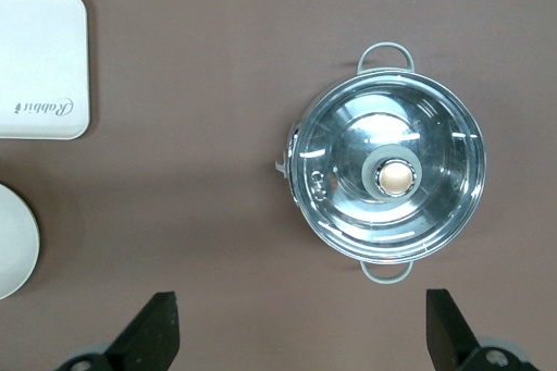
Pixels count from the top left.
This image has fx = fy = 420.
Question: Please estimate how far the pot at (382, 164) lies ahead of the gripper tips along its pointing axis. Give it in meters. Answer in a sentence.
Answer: The remaining forward travel before the fingers are even with the pot at (382, 164) is 0.310 meters.

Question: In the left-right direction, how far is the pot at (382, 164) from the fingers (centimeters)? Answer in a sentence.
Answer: Measured sideways from the fingers, the position of the pot at (382, 164) is 7.2 centimeters right.

